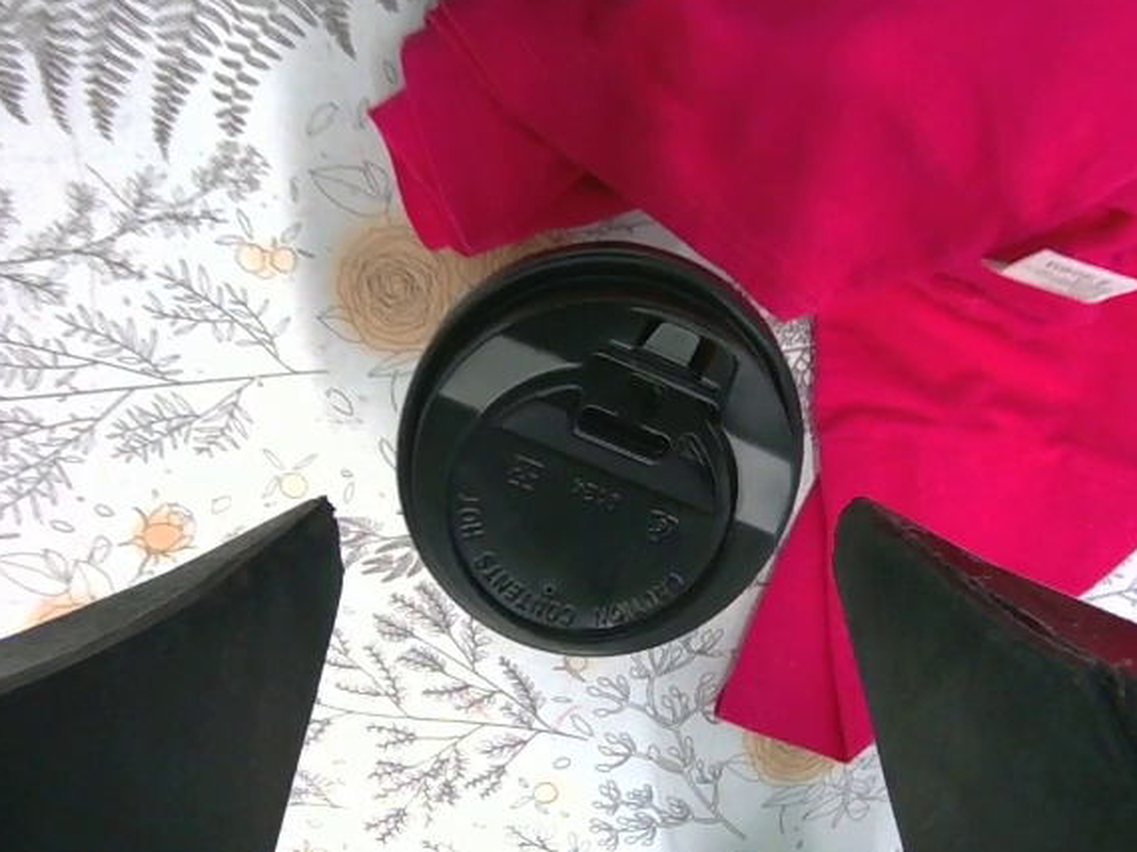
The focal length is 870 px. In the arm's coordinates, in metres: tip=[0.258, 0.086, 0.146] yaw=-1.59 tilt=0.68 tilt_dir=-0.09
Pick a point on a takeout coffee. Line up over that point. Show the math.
Takeout coffee: at (601, 447)
Spot straight below the gripper: (579, 476)
Offset right in the image ≈ 0.005 m
Offset up in the image ≈ 0.006 m
Image right, in the arm's axes = (cos(yaw), sin(yaw)) = (cos(-1.59), sin(-1.59)) = (-0.019, -1.000)
Image up, in the arm's axes = (-sin(yaw), cos(yaw)) = (1.000, -0.019)
Move = offset right × image right + offset up × image up = 0.005 × (-0.019, -1.000) + 0.006 × (1.000, -0.019) = (0.006, -0.005) m
Target = tip + move = (0.258, 0.086) + (0.006, -0.005) = (0.264, 0.081) m
Distance to move = √(0.006² + (-0.005)²) = 0.008 m
Lined up before moving (within 0.02 m)? 0.008 < 0.02, so yes
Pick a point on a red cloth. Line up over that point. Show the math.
Red cloth: at (1014, 144)
Spot straight below the gripper: (579, 476)
Offset right in the image ≈ 0.105 m
Offset up in the image ≈ 0.069 m
Image right, in the arm's axes = (cos(yaw), sin(yaw)) = (cos(-1.59), sin(-1.59)) = (-0.019, -1.000)
Image up, in the arm's axes = (-sin(yaw), cos(yaw)) = (1.000, -0.019)
Move = offset right × image right + offset up × image up = 0.105 × (-0.019, -1.000) + 0.069 × (1.000, -0.019) = (0.067, -0.106) m
Target = tip + move = (0.258, 0.086) + (0.067, -0.106) = (0.325, -0.020) m
Distance to move = √(0.067² + (-0.106)²) = 0.125 m
Lined up before moving (within 0.02 m)? 0.125 ≥ 0.02, so no
